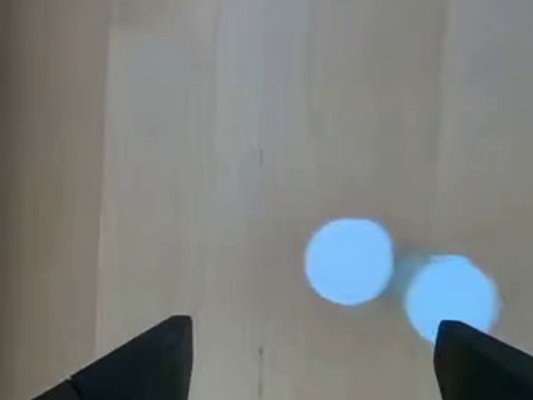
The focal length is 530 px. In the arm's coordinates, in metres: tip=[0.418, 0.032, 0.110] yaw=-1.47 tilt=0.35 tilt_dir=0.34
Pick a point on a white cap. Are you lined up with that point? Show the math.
White cap: pixel (349, 255)
Where the gripper would land: (318, 296)
Error right in the picture ≈ 0.010 m
Error up in the picture ≈ 0.018 m
Picture right, in the arm's axes = (cos(yaw), sin(yaw)) = (cos(-1.47), sin(-1.47)) = (0.101, -0.995)
Picture up, in the arm's axes = (-sin(yaw), cos(yaw)) = (0.995, 0.101)
Move = error right · picture right + error up · picture up = 0.010 · (0.101, -0.995) + 0.018 · (0.995, 0.101) = (0.019, -0.008) m
Target = tip + move = (0.418, 0.032) + (0.019, -0.008) = (0.437, 0.024) m
Distance to move = √(0.019² + (-0.008)²) = 0.021 m
Lined up (within 0.02 m)? 0.021 ≥ 0.02, so no
